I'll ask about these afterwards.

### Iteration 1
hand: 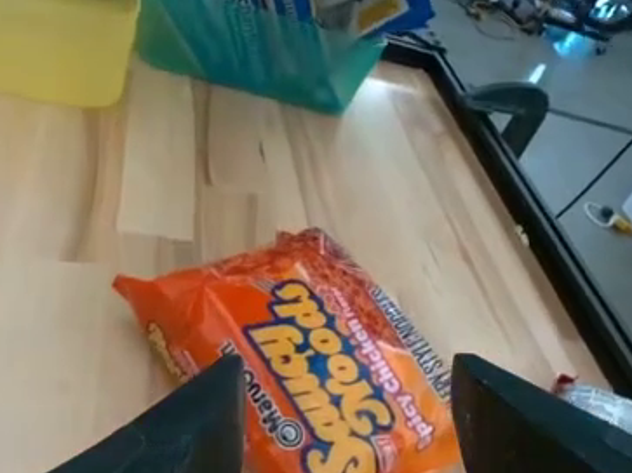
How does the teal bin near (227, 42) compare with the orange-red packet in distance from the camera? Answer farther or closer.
farther

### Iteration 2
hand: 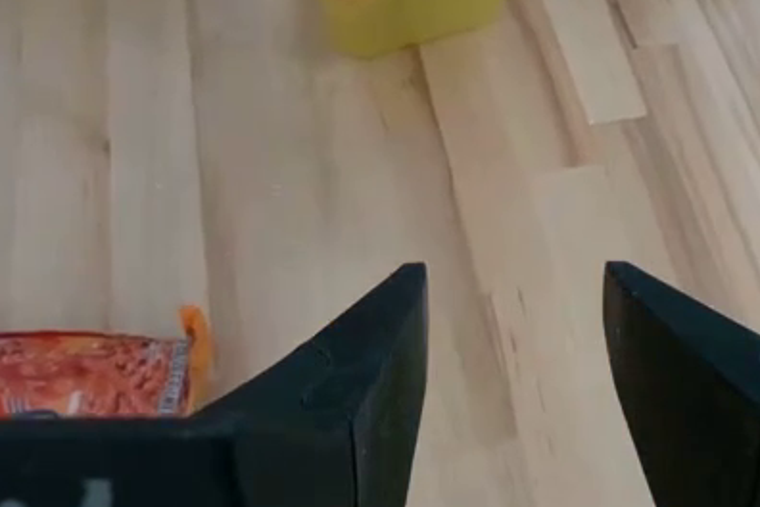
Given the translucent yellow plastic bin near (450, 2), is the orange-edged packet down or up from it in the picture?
down
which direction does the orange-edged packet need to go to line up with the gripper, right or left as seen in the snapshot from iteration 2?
right
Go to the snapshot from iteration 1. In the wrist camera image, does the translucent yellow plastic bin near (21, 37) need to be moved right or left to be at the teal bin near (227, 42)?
right
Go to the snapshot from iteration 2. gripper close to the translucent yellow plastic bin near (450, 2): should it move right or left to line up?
left
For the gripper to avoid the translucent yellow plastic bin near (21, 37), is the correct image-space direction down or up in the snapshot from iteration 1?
down
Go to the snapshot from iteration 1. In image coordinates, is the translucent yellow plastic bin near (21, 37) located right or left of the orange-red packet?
left
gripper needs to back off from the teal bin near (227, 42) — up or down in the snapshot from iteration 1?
down
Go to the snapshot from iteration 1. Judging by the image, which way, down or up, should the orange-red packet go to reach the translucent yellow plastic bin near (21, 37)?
up
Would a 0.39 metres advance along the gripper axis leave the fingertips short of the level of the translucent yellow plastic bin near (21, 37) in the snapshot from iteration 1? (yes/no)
no
